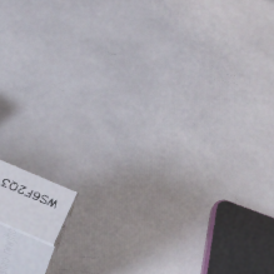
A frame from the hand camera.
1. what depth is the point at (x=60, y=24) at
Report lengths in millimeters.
Roughly 433 mm from the viewpoint.
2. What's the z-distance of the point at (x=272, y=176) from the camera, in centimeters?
Close to 39.2 cm.
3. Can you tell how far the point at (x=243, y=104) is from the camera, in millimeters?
About 434 mm from the camera.
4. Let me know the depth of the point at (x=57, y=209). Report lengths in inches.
About 8.7 in.
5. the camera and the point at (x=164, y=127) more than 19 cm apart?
Yes.
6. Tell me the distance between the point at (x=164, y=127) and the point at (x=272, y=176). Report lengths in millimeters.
Roughly 87 mm in a straight line.
